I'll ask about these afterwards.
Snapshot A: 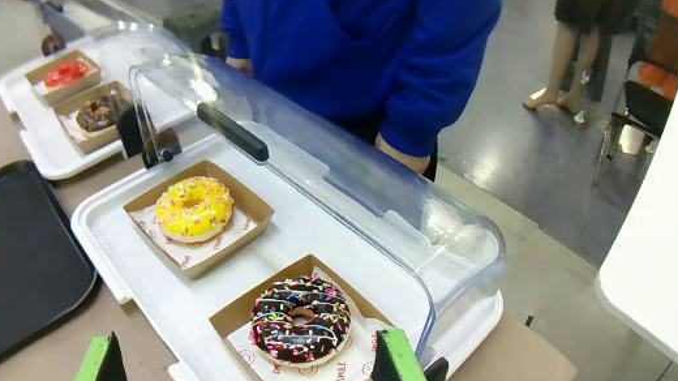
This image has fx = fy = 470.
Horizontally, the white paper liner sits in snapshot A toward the left.
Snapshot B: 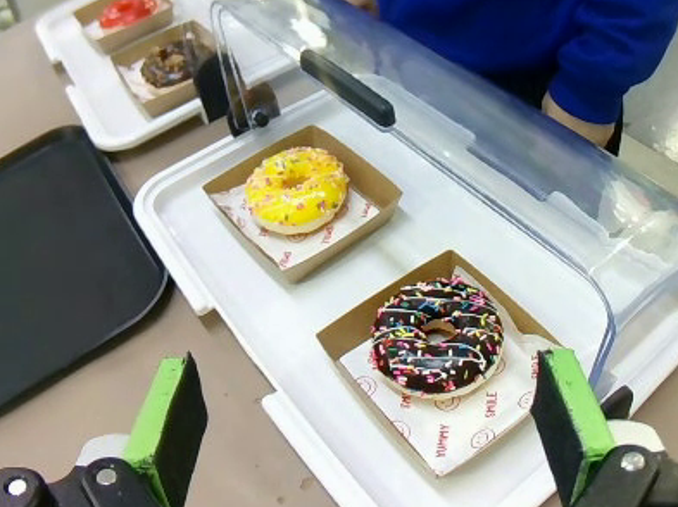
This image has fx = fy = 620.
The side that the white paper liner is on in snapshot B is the right.
